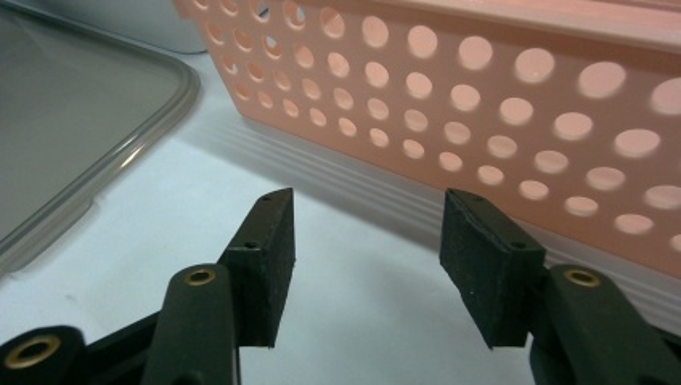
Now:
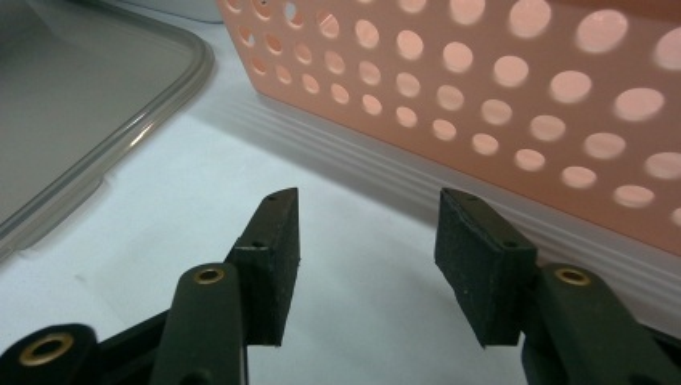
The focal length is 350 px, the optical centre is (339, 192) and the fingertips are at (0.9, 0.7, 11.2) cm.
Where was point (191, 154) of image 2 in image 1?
[179, 175]
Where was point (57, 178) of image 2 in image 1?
[47, 201]
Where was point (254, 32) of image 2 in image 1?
[237, 62]
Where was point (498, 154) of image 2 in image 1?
[503, 185]
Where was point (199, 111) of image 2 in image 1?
[186, 134]
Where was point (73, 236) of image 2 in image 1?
[63, 257]
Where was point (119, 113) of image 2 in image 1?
[109, 138]
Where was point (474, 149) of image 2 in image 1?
[479, 180]
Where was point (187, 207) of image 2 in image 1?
[174, 226]
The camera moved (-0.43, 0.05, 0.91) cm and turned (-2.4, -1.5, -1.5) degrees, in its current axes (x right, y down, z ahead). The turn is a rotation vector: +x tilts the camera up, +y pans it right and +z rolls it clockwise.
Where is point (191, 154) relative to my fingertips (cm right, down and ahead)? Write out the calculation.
Match in image 1: (179, 175)
Lens distortion: small
Without the rotation = (179, 175) rotated by (2.4, 1.5, 1.5) degrees = (190, 157)
Disparity in y = 157 - 154 = 3 px, too small to triangulate
Depth by eye ≈ 16.2 cm
Right of the camera = (x - centre x) × depth / focal length = (191 - 339) × 16.2 / 350 = -6.9 cm
Down from the camera = (y - centre y) × depth / focal length = (154 - 192) × 16.2 / 350 = -1.8 cm
From the fingertips = (right, down, depth) - fingertips = (-6.9, -1.8, 16.2) - (0.9, 0.7, 11.2) = (-7.8, -2.5, 5.0) cm
Would closing now pinch that exact spot? no
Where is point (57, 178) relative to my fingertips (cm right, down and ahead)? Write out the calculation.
Match in image 1: (47, 201)
Lens distortion: small
Without the rotation = (47, 201) rotated by (2.4, 1.5, 1.5) degrees = (62, 179)
Disparity in x = 62 - 57 = 5 px, too small to triangulate
Depth by eye ≈ 16.1 cm
Right of the camera = (x - centre x) × depth / focal length = (57 - 339) × 16.1 / 350 = -13.0 cm
Down from the camera = (y - centre y) × depth / focal length = (178 - 192) × 16.1 / 350 = -0.6 cm
From the fingertips = (right, down, depth) - fingertips = (-13.0, -0.6, 16.1) - (0.9, 0.7, 11.2) = (-13.9, -1.3, 4.9) cm
Would closing now pinch that exact spot? no
